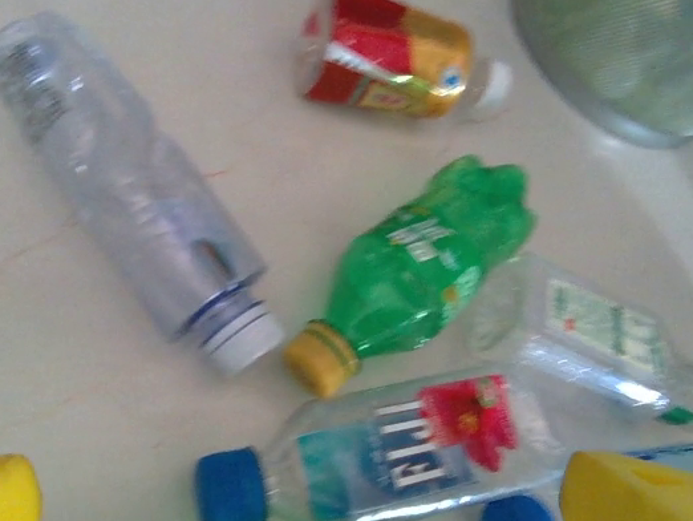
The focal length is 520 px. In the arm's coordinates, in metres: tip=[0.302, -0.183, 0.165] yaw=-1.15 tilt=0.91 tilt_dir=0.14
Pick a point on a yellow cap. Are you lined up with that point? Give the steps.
Yellow cap: at (323, 358)
Where the gripper would land if lowered vertically: (194, 500)
Offset right in the image ≈ 0.049 m
Offset up in the image ≈ 0.056 m
Image right, in the arm's axes = (cos(yaw), sin(yaw)) = (cos(-1.15), sin(-1.15)) = (0.408, -0.913)
Image up, in the arm's axes = (-sin(yaw), cos(yaw)) = (0.913, 0.408)
Move = offset right × image right + offset up × image up = 0.049 × (0.408, -0.913) + 0.056 × (0.913, 0.408) = (0.071, -0.022) m
Target = tip + move = (0.302, -0.183) + (0.071, -0.022) = (0.373, -0.205) m
Length of the move = √(0.071² + (-0.022)²) = 0.074 m
Lined up (within 0.02 m)? 0.074 ≥ 0.02, so no
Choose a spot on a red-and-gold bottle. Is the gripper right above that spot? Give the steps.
Red-and-gold bottle: at (389, 55)
Where the gripper would land if lowered vertically: (194, 500)
Offset right in the image ≈ 0.089 m
Offset up in the image ≈ 0.229 m
Image right, in the arm's axes = (cos(yaw), sin(yaw)) = (cos(-1.15), sin(-1.15)) = (0.408, -0.913)
Image up, in the arm's axes = (-sin(yaw), cos(yaw)) = (0.913, 0.408)
Move = offset right × image right + offset up × image up = 0.089 × (0.408, -0.913) + 0.229 × (0.913, 0.408) = (0.245, 0.012) m
Target = tip + move = (0.302, -0.183) + (0.245, 0.012) = (0.547, -0.171) m
Length of the move = √(0.245² + 0.012²) = 0.245 m
Lined up (within 0.02 m)? 0.245 ≥ 0.02, so no
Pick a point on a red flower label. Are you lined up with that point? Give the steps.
Red flower label: at (475, 421)
Where the gripper would land if lowered vertically: (194, 500)
Offset right in the image ≈ 0.116 m
Offset up in the image ≈ 0.030 m
Image right, in the arm's axes = (cos(yaw), sin(yaw)) = (cos(-1.15), sin(-1.15)) = (0.408, -0.913)
Image up, in the arm's axes = (-sin(yaw), cos(yaw)) = (0.913, 0.408)
Move = offset right × image right + offset up × image up = 0.116 × (0.408, -0.913) + 0.030 × (0.913, 0.408) = (0.075, -0.094) m
Target = tip + move = (0.302, -0.183) + (0.075, -0.094) = (0.377, -0.277) m
Length of the move = √(0.075² + (-0.094)²) = 0.120 m
Lined up (within 0.02 m)? 0.120 ≥ 0.02, so no
